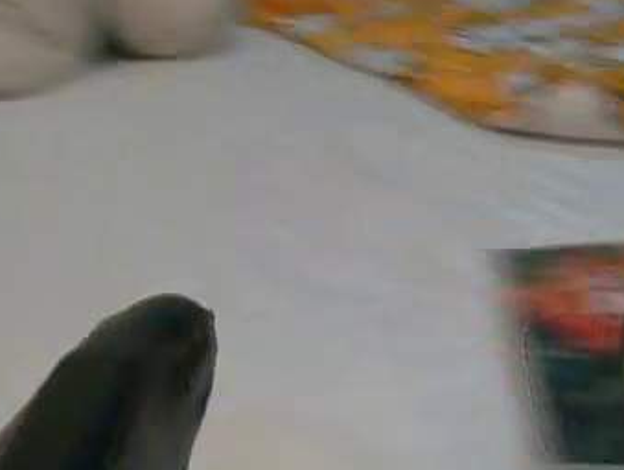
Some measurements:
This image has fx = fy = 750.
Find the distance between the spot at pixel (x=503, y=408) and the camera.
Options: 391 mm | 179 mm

391 mm

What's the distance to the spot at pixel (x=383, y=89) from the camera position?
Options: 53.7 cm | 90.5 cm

90.5 cm

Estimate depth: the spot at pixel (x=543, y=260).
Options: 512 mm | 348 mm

512 mm

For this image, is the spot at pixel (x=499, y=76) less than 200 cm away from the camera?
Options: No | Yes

Yes

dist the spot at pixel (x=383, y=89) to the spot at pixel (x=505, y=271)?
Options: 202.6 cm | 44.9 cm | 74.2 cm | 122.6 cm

44.9 cm

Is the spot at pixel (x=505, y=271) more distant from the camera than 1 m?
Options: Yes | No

No

